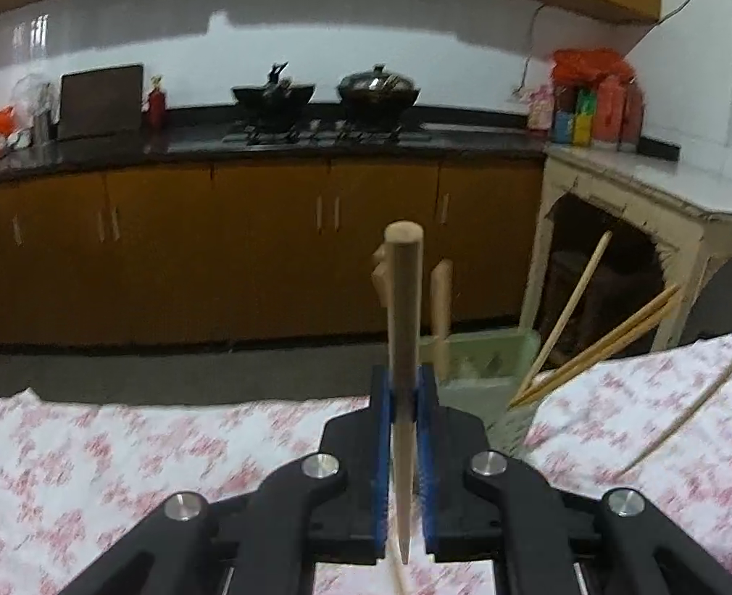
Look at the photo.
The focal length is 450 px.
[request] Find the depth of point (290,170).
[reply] about 1.37 m
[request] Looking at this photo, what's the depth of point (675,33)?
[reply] about 1.41 m
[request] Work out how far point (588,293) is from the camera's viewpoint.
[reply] about 1.30 m
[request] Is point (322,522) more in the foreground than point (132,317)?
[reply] yep
